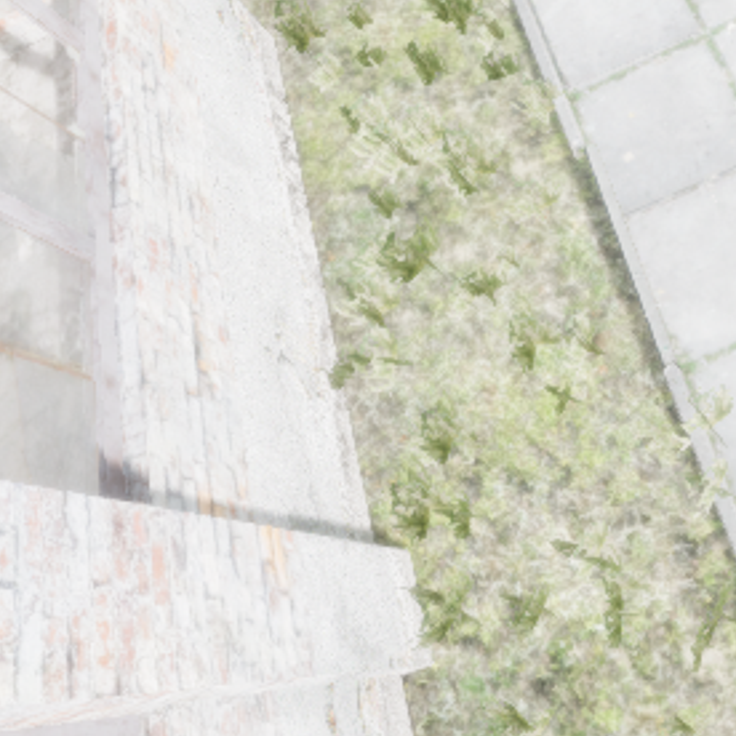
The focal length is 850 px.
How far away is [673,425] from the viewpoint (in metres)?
4.57

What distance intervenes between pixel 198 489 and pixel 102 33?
8.36 feet

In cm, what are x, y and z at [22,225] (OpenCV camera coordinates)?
(-139, -62, 372)

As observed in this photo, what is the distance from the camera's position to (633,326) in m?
4.81

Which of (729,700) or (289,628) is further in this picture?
(729,700)

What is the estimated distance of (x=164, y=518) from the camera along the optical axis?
335 centimetres

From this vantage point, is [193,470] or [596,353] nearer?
[193,470]

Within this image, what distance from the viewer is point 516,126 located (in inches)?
217

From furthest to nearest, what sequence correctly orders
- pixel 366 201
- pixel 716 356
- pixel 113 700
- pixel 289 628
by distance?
pixel 366 201 → pixel 716 356 → pixel 289 628 → pixel 113 700

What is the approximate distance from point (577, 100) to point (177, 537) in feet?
12.1

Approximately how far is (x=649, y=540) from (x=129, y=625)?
265cm

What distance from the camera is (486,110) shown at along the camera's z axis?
18.6 ft

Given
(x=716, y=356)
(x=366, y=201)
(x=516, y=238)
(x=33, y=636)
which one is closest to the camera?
(x=33, y=636)

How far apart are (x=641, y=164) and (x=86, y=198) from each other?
10.3ft

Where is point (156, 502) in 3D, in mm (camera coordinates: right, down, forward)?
(-799, 493, 3674)

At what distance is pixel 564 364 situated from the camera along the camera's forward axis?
471 centimetres

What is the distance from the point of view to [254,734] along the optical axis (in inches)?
148

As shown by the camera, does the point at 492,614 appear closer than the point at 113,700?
No

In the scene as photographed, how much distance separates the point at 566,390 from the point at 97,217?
260 centimetres

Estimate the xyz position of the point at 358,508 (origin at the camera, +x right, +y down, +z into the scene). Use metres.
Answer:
(-0.01, 0.77, 5.23)

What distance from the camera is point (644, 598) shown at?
4.45 meters

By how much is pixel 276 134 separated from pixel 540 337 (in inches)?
100.0

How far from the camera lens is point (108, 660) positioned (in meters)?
2.92
